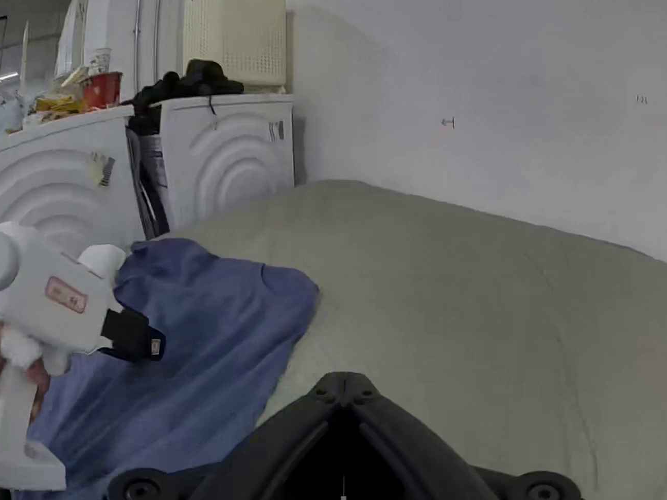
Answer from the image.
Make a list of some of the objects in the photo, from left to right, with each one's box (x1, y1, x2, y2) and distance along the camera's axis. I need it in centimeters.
1. black cloth: [132, 59, 244, 116]; 73.1 cm
2. white washing machine: [141, 94, 294, 231]; 80.7 cm

